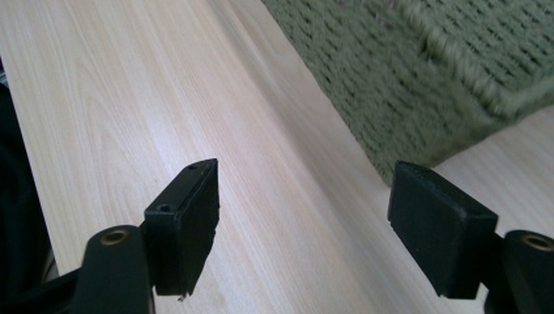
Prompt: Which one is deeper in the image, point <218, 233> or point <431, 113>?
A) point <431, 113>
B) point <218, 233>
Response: B)

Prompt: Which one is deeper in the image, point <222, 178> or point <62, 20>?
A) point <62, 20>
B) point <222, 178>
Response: A)

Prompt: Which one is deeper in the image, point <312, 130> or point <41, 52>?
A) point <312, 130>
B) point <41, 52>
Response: B)

